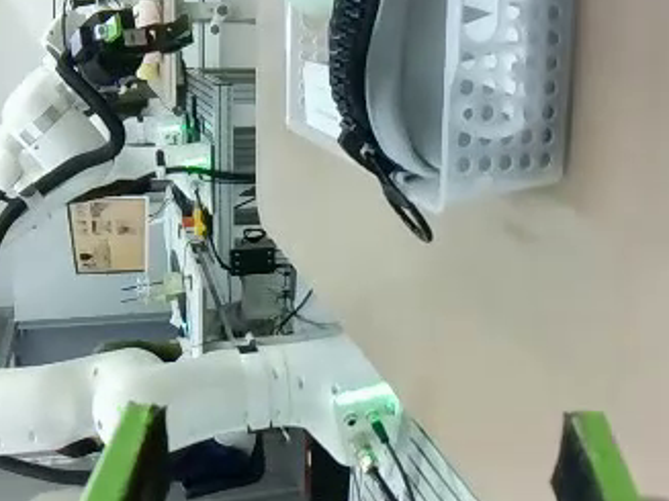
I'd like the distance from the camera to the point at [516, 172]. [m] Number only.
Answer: 0.328
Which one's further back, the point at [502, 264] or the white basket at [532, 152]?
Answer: point at [502, 264]
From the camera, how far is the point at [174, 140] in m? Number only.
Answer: 1.774
